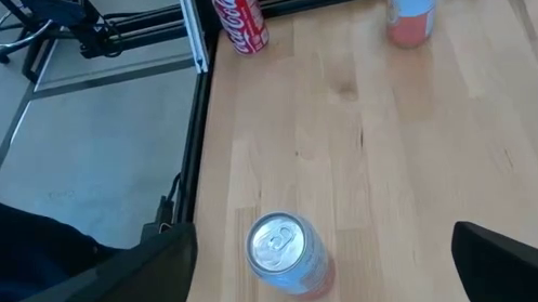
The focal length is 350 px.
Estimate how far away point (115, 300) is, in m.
0.064
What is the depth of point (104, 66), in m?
2.101
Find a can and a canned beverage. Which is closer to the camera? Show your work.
Can: at (235, 2), depth ≈ 52.5 cm
Canned beverage: at (290, 262), depth ≈ 28.9 cm
Depths: 28.9 < 52.5
Closer: canned beverage
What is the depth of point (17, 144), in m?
1.937
